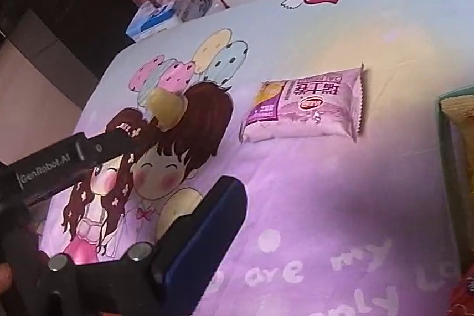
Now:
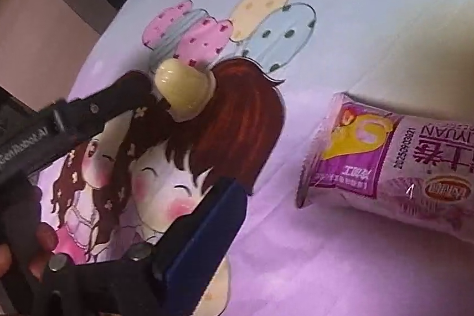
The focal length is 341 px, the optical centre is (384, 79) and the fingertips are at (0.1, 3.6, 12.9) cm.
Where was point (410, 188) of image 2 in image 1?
[292, 108]
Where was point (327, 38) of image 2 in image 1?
[255, 57]
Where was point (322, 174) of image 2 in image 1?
[250, 116]
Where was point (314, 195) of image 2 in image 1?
[247, 130]
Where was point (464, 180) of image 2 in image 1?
[319, 97]
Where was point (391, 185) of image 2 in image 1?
[283, 109]
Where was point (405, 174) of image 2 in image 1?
[290, 101]
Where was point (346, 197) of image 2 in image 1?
[264, 126]
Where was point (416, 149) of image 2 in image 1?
[295, 89]
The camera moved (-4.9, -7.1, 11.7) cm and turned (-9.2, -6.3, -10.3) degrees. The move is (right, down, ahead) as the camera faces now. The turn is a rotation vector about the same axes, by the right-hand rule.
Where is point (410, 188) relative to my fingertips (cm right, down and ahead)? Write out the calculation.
Match in image 1: (292, 108)
Lens distortion: small
With the camera's turn undone = (292, 108) rotated by (9.2, 6.3, 10.3) degrees = (332, 40)
Disparity in y = 40 - 188 = -148 px
Pixels from centre = 40 - 79 = -39 px
Depth = (focal length * move down - pixels from centre * move ahead) / disparity = (341 * (-7.1) - (-39) * 11.7) / (-148) = (-2421.1 - (-456.3)) / (-148) = -1964.8 / (-148) = 13.3 cm
Right of the camera: about 1.0 cm
Down from the camera: about 4.4 cm
From the fingertips = (right, down, depth) - fingertips = (1.0, 4.4, 13.3) - (0.1, 3.6, 12.9) = (0.9, 0.8, 0.4) cm
Would the fingertips close on that exact spot? yes
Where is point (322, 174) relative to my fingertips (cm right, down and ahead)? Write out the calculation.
Match in image 1: (250, 116)
Lens distortion: small
With the camera's turn undone = (250, 116) rotated by (9.2, 6.3, 10.3) degrees = (292, 41)
Disparity in y = 41 - 174 = -133 px
Pixels from centre = 41 - 79 = -38 px
Depth = (focal length * move down - pixels from centre * move ahead) / disparity = (341 * (-7.1) - (-38) * 11.7) / (-133) = (-2421.1 - (-444.6)) / (-133) = -1976.5 / (-133) = 14.9 cm
Right of the camera: about -2.8 cm
Down from the camera: about 4.3 cm
From the fingertips = (right, down, depth) - fingertips = (-2.8, 4.3, 14.9) - (0.1, 3.6, 12.9) = (-2.9, 0.7, 2.0) cm
Would the fingertips close on that exact spot? no
